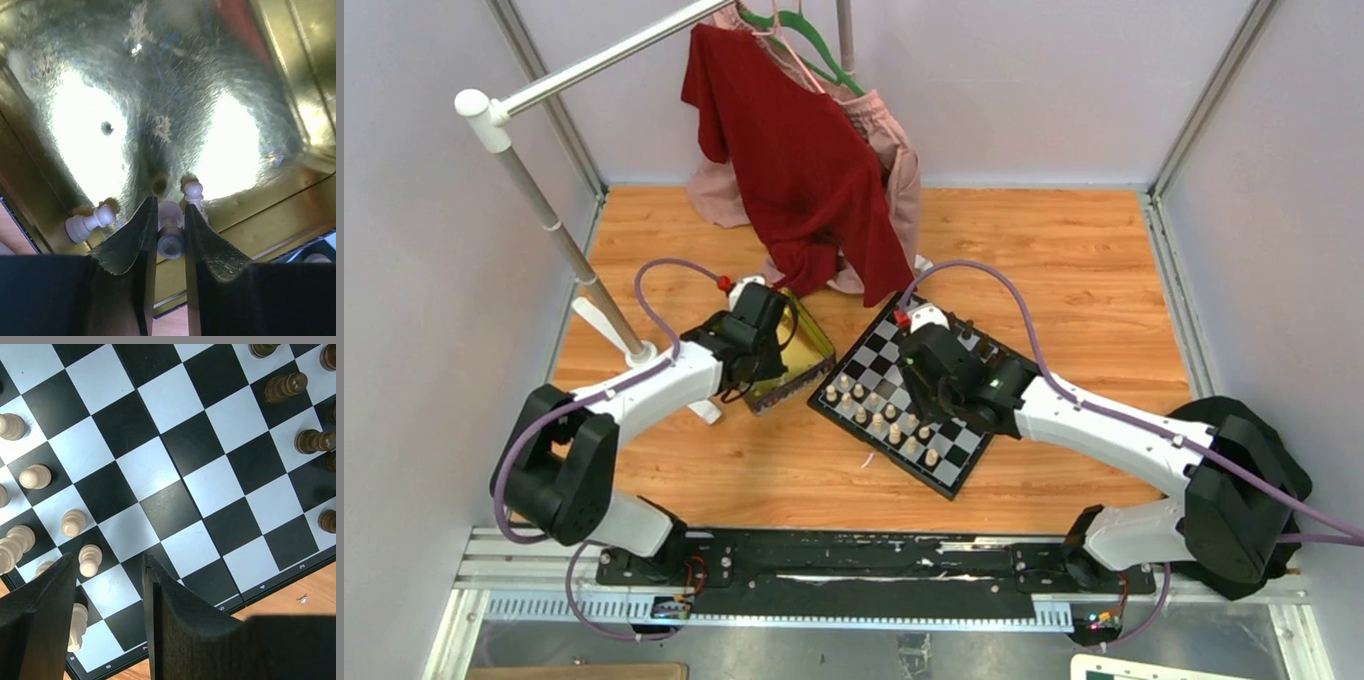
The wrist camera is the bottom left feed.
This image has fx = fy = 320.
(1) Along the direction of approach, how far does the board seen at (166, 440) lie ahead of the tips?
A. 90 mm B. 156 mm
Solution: A
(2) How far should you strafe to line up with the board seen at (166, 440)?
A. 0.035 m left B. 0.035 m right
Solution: B
